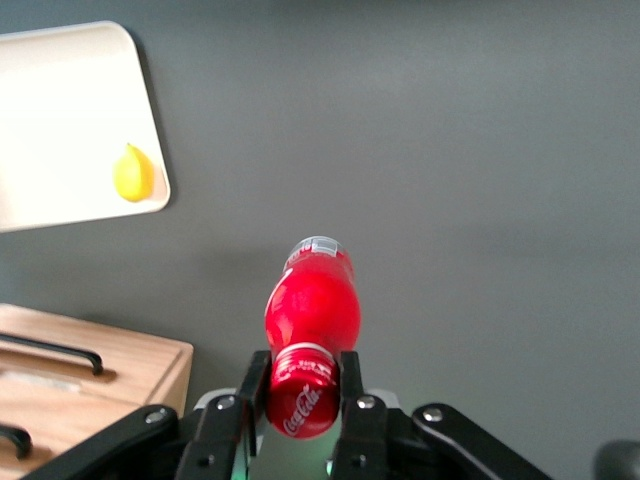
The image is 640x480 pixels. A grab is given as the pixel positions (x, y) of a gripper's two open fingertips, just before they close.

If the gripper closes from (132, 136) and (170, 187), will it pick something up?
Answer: No

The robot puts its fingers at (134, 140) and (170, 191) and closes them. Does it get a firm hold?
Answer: No

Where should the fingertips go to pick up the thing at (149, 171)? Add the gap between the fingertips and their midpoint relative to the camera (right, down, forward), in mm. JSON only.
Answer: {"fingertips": [[111, 171], [165, 174]], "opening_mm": 79, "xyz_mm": [-277, -101, 570]}

